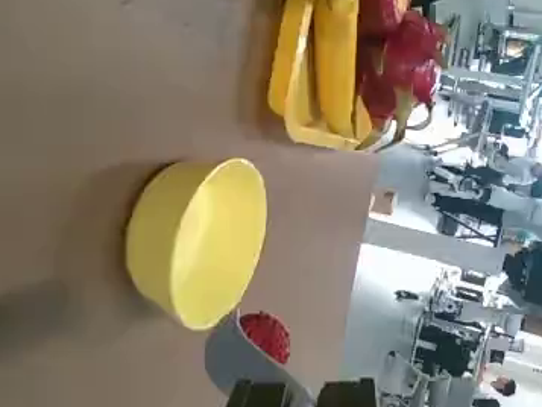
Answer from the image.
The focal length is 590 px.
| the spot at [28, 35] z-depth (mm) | 290 |
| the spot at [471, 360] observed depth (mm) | 5309 |
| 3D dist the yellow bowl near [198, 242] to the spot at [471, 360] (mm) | 5427 |
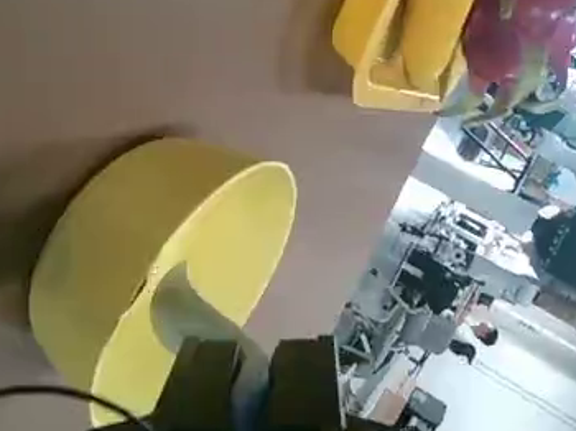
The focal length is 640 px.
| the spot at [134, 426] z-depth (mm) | 109 |
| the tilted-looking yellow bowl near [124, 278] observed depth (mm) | 199 |
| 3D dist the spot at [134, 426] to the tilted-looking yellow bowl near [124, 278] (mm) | 95 |
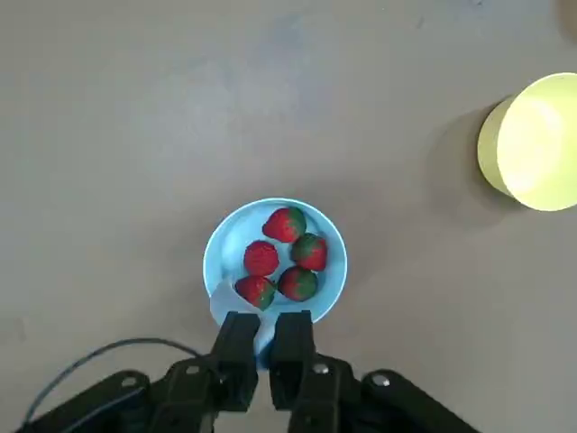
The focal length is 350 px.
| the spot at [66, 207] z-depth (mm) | 302 |
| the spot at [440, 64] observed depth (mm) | 325 |
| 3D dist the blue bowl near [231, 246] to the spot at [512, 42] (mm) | 329 |
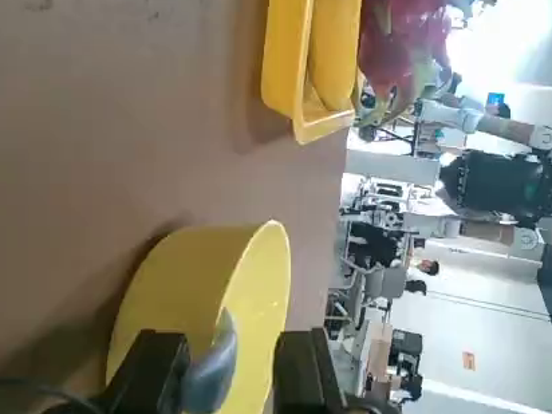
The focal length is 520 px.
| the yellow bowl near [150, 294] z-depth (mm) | 199 |
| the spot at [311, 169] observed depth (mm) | 516 |
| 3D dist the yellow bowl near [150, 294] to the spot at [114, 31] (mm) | 97 |
